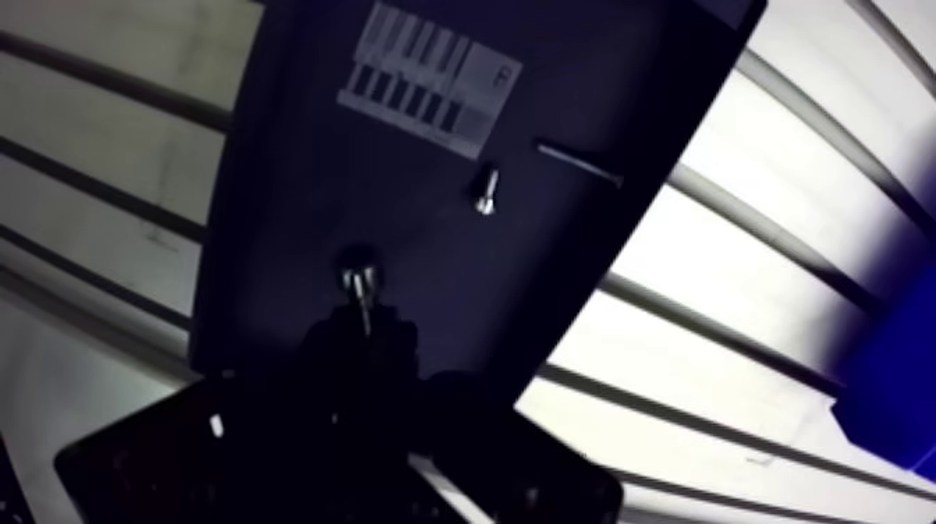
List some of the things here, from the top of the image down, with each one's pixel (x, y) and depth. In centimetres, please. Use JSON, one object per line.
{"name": "silver metal bolt", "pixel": [556, 152], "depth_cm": 16.9}
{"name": "black tray", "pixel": [496, 158], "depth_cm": 17.3}
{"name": "silver metal bolt", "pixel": [485, 204], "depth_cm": 17.5}
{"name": "silver metal bolt", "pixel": [360, 283], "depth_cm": 16.5}

